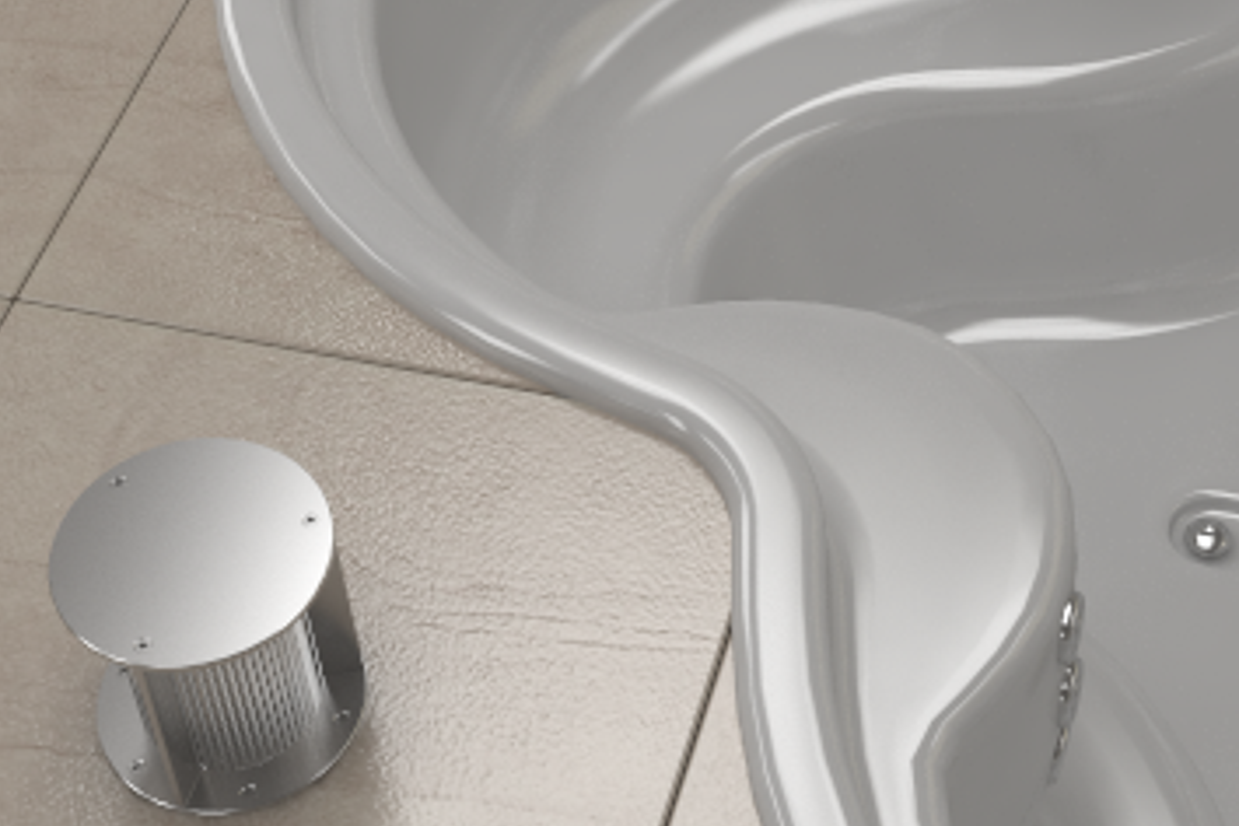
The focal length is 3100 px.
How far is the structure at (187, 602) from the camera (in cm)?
164.9
